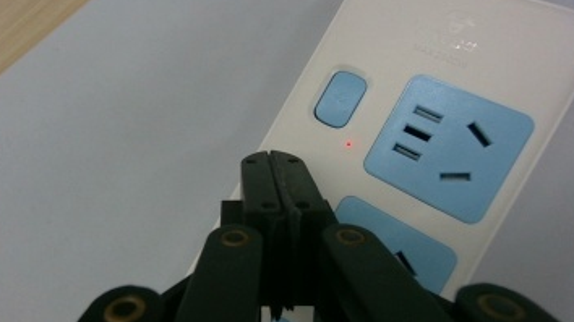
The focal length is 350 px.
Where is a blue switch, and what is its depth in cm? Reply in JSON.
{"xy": [339, 99], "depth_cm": 11.1}
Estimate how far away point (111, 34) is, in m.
0.18
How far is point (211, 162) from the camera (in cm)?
15.3
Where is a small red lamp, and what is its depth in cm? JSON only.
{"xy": [347, 144], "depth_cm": 10.8}
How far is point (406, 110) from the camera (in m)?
0.10
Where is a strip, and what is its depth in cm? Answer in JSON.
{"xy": [456, 60], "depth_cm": 10.3}
